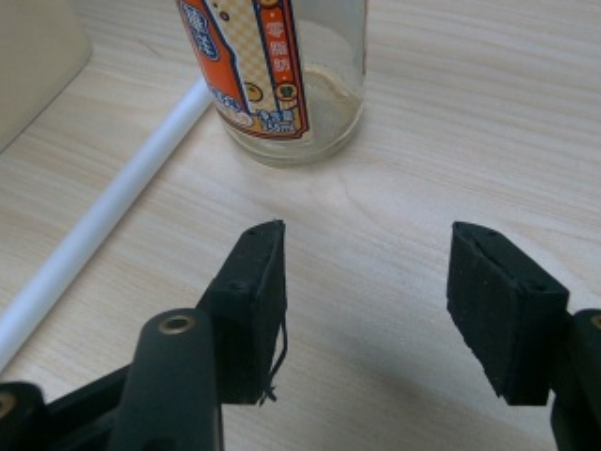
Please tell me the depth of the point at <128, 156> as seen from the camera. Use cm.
18.6 cm, roughly.
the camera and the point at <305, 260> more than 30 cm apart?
no
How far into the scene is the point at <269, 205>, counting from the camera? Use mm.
Approximately 165 mm.
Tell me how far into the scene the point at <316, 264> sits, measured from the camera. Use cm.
The camera is 15.0 cm from the point at <316, 264>.
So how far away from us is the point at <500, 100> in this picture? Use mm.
The depth is 180 mm.
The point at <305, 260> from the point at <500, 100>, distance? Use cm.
11.7 cm
